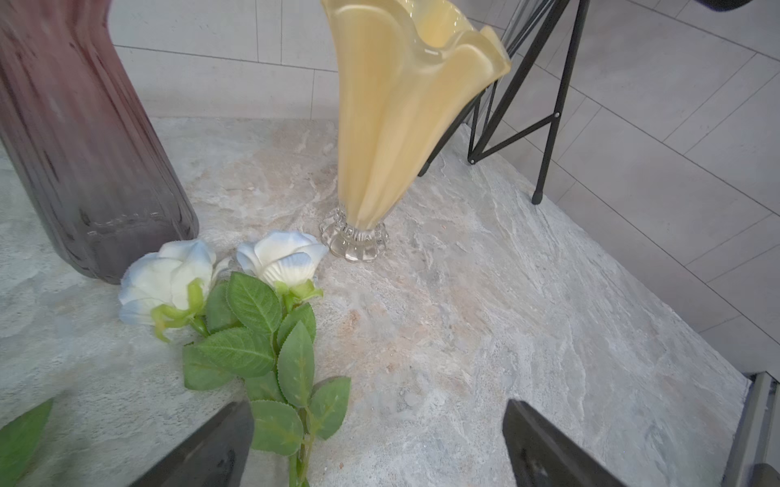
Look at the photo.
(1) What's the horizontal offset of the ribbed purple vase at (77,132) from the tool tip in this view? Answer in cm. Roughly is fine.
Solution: With respect to the gripper tips, the lateral displacement of the ribbed purple vase at (77,132) is 18 cm left.
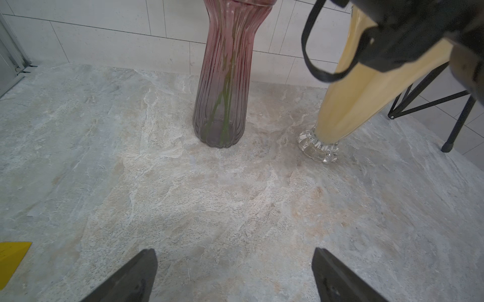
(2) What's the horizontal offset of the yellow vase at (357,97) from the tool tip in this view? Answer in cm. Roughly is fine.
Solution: With respect to the gripper tips, the lateral displacement of the yellow vase at (357,97) is 19 cm right.
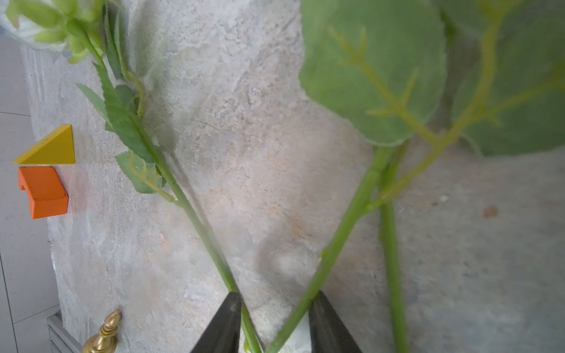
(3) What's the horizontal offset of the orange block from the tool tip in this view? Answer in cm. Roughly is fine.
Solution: With respect to the gripper tips, the lateral displacement of the orange block is 32 cm left.
